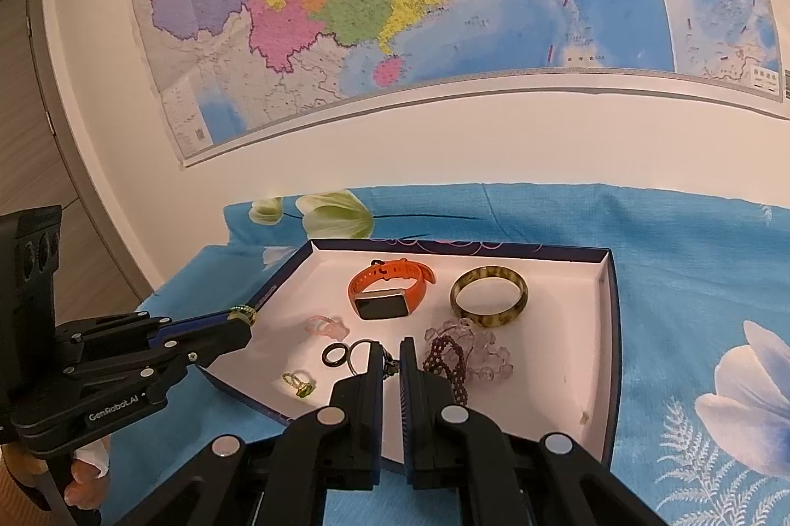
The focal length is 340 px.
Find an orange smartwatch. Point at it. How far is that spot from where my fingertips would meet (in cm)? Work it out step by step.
Where the fingertips would meet: at (391, 360), depth ≈ 12.9 cm
Orange smartwatch: at (378, 303), depth ≈ 26.3 cm
Forward = object depth − fingertip depth = 26.3 − 12.9 = 13.4 cm
Right of the fingertips ≈ -0.9 cm
Down from the fingertips ≈ -0.9 cm
Straight-line distance = √(forward² + right² + down²) = √(13.4² + (-0.9)² + (-0.9)²) = 13.5 cm
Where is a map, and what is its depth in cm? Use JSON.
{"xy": [278, 4], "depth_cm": 28.8}
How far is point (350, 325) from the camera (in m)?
0.278
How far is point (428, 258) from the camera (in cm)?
30.0
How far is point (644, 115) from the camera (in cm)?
20.8
